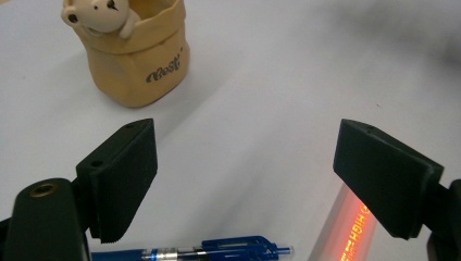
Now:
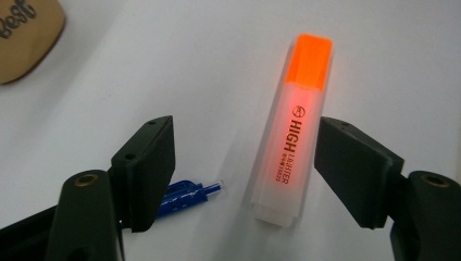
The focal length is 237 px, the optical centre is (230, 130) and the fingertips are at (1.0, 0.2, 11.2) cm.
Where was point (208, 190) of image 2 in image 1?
[279, 252]
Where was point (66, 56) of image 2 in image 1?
[181, 99]
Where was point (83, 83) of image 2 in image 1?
[190, 125]
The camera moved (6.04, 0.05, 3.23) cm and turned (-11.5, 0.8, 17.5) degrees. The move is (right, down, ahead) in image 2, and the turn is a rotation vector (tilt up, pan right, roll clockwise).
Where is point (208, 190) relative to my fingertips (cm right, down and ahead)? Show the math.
Match in image 1: (279, 252)
Lens distortion: small
Corrected for the turn = (279, 252) rotated by (11.5, -0.8, -17.5) degrees = (297, 179)
Disparity in x = 297 - 208 = 89 px
Pixels from centre = 297 - 230 = 67 px
Depth = (focal length × move right - pixels from centre × move ahead) / disparity = (237 × 6.04 - 67 × 3.23) / 89 = (1431.48 - 216.41) / 89 = 1215.07 / 89 = 13.7 cm
Right of the camera = (x - centre x) × depth / focal length = (208 - 230) × 13.7 / 237 = -1.3 cm
Down from the camera = (y - centre y) × depth / focal length = (190 - 130) × 13.7 / 237 = 3.5 cm
Offset = (right, down, depth) - fingertips = (-1.3, 3.5, 13.7) - (1.0, 0.2, 11.2) = (-2.3, 3.3, 2.5) cm
Between the fingers? no
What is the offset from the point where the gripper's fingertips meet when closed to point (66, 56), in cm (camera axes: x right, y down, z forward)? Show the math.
Match in image 1: (181, 99)
Lens distortion: small
Corrected for the turn = (181, 99) rotated by (11.5, -0.8, -17.5) degrees = (161, 67)
Disparity in x = 161 - 66 = 95 px
Pixels from centre = 161 - 230 = -69 px
Depth = (focal length × move right - pixels from centre × move ahead) / disparity = (237 × 6.04 - (-69) × 3.23) / 95 = (1431.48 - (-222.87)) / 95 = 1654.35 / 95 = 17.4 cm
Right of the camera ≈ -12.2 cm
Down from the camera ≈ -5.6 cm
Offset = (right, down, depth) - fingertips = (-12.2, -5.6, 17.4) - (1.0, 0.2, 11.2) = (-13.2, -5.8, 6.2) cm
Between the fingers? no
